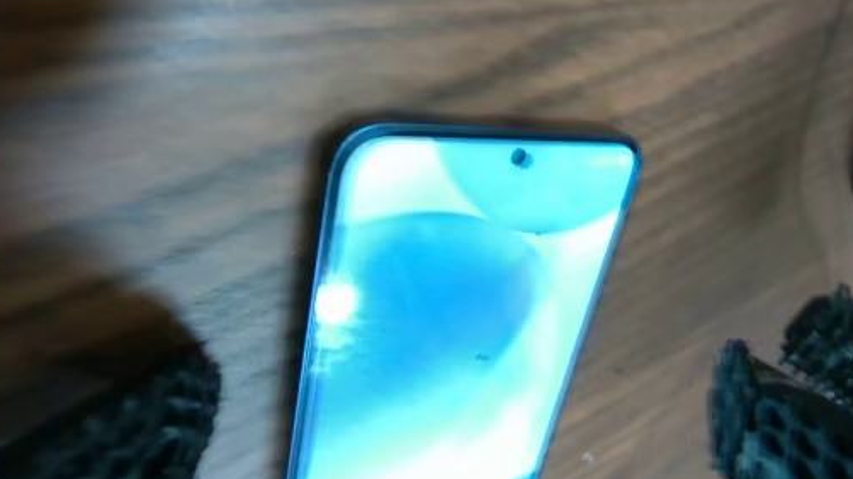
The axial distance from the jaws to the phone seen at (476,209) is 2.4 centimeters.
